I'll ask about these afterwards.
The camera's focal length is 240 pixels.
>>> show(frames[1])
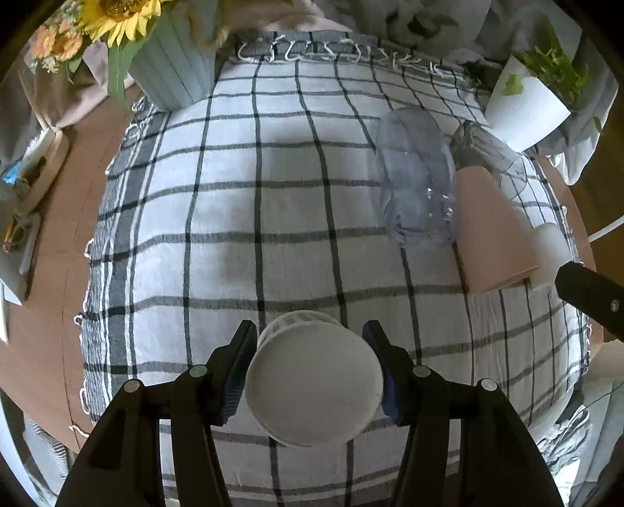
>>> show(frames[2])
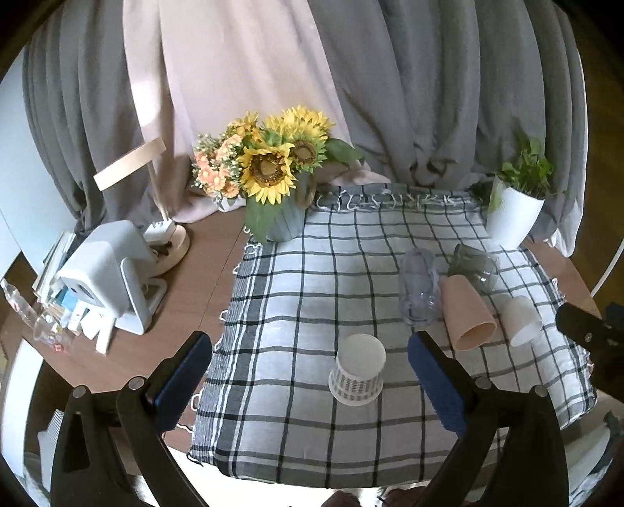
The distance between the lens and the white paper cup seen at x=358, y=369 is 22.1 centimeters.
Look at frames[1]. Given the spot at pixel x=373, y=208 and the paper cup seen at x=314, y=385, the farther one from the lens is the spot at pixel x=373, y=208.
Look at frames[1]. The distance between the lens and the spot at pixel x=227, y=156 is 21.3 centimeters.
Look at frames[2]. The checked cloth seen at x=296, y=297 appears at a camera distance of 41.3 centimeters.
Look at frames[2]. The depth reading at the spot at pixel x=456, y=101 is 35.8 centimeters.
